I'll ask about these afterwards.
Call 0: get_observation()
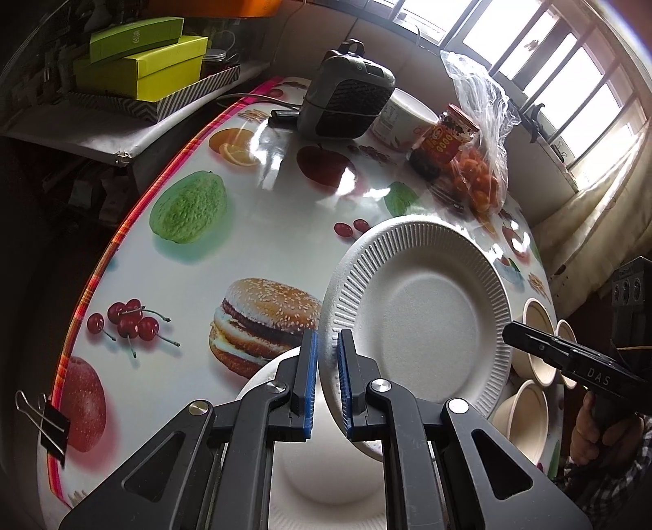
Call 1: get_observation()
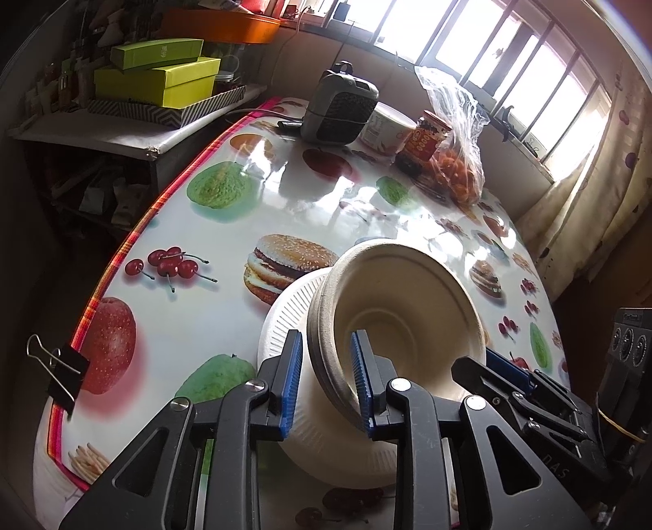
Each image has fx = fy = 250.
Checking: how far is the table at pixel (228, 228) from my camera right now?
~9.0 in
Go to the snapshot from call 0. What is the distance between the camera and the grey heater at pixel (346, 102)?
~10.2 in
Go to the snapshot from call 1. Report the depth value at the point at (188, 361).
~6.0 in
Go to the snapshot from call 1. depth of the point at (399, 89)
~21.2 in
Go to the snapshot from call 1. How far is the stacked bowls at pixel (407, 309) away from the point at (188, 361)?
~6.6 in
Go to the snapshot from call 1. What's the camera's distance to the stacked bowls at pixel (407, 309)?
~7.3 in
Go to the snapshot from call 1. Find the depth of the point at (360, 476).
~4.7 in
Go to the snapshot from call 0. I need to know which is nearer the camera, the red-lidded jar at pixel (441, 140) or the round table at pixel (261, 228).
The round table
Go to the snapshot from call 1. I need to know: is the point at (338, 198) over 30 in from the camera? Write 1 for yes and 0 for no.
0
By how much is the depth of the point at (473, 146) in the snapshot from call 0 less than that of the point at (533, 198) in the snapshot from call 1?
11.7 in
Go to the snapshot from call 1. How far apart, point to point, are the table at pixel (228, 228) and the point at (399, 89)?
~25.1 in
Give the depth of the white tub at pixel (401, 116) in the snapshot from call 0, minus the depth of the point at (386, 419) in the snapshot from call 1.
10.5 in
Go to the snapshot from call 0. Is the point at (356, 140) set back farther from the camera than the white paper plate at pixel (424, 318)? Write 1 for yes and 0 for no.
1
